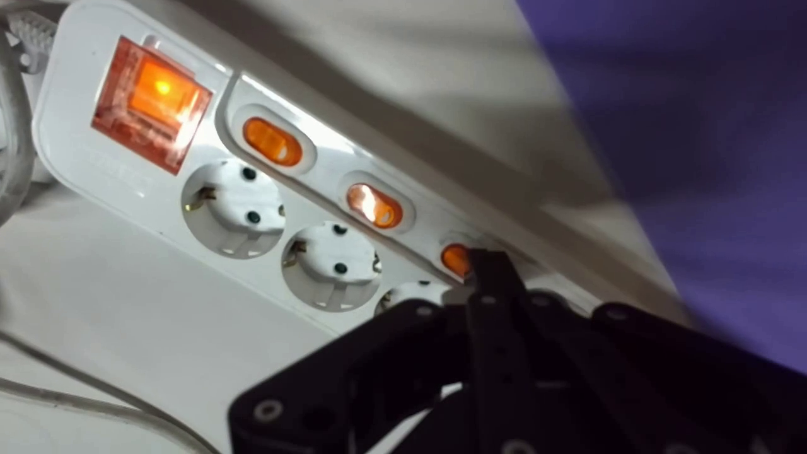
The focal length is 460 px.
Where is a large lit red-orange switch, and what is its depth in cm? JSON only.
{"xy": [154, 104], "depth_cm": 15.8}
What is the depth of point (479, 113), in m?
0.189
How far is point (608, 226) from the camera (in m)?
0.206
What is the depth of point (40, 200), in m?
0.221
